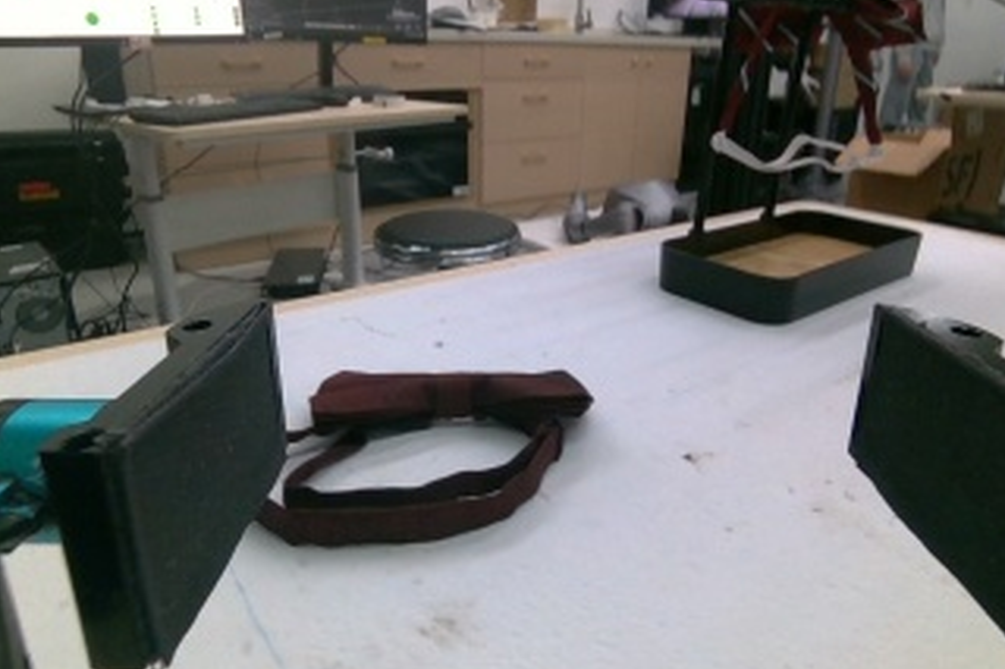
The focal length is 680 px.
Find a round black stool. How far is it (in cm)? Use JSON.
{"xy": [431, 237], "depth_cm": 140.3}
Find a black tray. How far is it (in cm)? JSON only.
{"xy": [752, 281], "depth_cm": 40.6}
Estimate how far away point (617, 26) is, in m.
3.641
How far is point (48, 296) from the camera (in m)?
1.416
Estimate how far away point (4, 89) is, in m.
2.476
